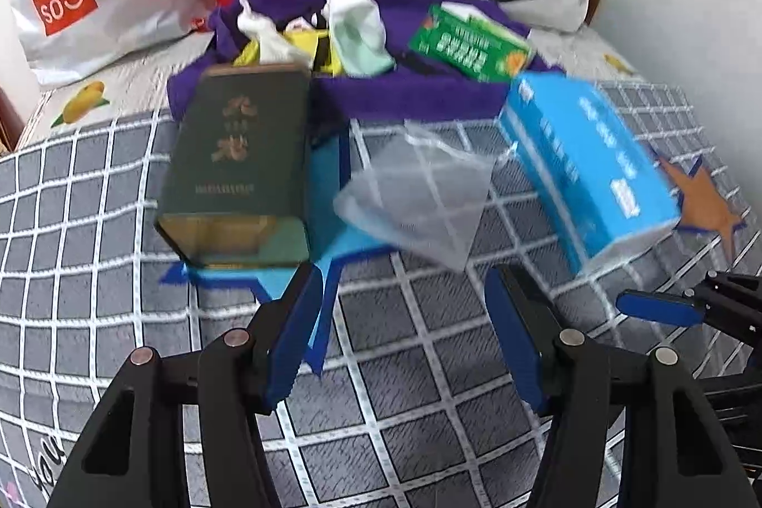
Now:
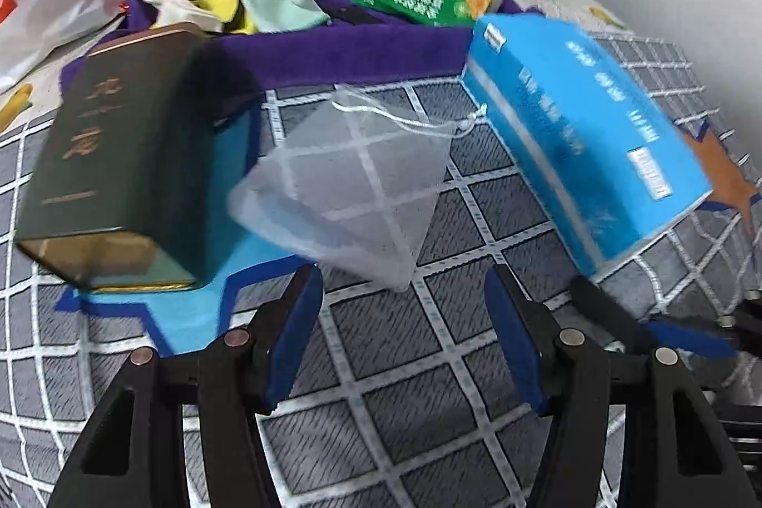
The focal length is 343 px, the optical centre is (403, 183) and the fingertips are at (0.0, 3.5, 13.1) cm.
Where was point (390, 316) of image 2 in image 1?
[451, 289]
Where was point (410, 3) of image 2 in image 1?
[460, 56]
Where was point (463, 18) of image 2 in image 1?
[502, 74]
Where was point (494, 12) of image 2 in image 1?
[526, 69]
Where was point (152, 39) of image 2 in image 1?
[272, 73]
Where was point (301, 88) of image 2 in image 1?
[376, 120]
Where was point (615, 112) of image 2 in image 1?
[608, 154]
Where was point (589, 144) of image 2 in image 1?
[583, 175]
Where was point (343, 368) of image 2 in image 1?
[419, 323]
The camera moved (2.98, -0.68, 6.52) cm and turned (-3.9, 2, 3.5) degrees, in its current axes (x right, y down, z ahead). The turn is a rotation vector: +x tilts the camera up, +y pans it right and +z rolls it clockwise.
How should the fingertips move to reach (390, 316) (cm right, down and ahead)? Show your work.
Match in image 1: (451, 289)
Lens distortion: small
Without the rotation = (451, 289) rotated by (3.9, -2, -3.5) degrees = (444, 261)
Parallax in y = 261 − 316 = -55 px
Pixels from centre = 261 − 183 = 78 px
Depth = (focal length × move down − pixels from centre × move ahead) ÷ parallax = (343 × (-0.68) − 78 × 6.52) ÷ (-55) = (-233.24 − 508.56) ÷ (-55) = -741.8 ÷ (-55) = 13.5 cm
Right of the camera ≈ -0.5 cm
Down from the camera ≈ 5.5 cm
From the fingertips = (right, down, depth) − fingertips = (-0.5, 5.5, 13.5) − (0.0, 3.5, 13.1) = (-0.5, 2.0, 0.4) cm
Between the fingers? no
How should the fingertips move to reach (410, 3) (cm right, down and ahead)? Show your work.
Match in image 1: (460, 56)
Lens distortion: too large to triangulate
Estimated depth ≈ 23.9 cm
Right of the camera ≈ 0.5 cm
Down from the camera ≈ -13.9 cm
From the fingertips = (right, down, depth) − fingertips = (0.5, -13.9, 23.9) − (0.0, 3.5, 13.1) = (0.5, -17.4, 10.8) cm
Between the fingers? no
